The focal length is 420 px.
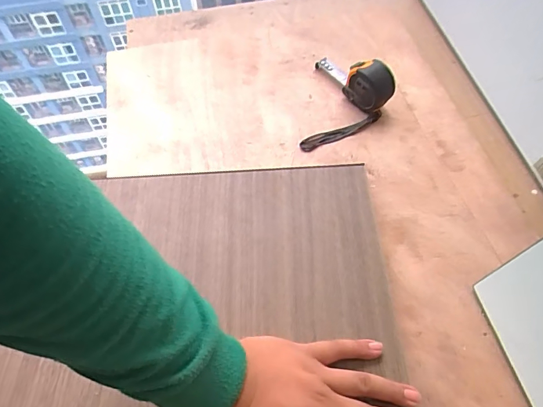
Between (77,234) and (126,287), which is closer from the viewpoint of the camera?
(77,234)

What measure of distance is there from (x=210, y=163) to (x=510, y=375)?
381 millimetres

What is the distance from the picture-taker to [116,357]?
240 mm

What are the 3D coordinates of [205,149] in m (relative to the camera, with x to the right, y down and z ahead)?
(-0.084, -0.068, 0.525)

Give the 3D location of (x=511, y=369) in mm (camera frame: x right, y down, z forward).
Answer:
(215, 148, 372)

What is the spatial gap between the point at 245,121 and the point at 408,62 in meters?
0.256

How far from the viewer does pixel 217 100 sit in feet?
1.887

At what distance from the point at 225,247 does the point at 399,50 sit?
15.91 inches

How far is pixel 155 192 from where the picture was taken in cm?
46.2

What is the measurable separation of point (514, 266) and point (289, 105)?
0.326m

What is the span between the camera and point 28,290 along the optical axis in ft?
0.649

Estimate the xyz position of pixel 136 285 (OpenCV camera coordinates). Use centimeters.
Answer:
(-7.7, 4.7, 23.7)

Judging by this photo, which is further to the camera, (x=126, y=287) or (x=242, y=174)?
(x=242, y=174)

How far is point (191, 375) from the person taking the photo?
26.7 cm

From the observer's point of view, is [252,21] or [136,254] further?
[252,21]

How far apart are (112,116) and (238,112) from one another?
6.64 inches

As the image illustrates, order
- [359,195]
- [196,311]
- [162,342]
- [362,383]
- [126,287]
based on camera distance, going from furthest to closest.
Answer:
[359,195], [362,383], [196,311], [162,342], [126,287]

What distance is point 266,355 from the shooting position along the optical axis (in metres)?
0.332

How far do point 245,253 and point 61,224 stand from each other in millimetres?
240

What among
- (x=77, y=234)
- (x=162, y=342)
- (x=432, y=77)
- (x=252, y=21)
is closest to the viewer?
(x=77, y=234)

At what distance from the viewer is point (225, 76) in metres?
0.606

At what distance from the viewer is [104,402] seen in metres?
0.350

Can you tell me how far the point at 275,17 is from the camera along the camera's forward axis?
26.40 inches
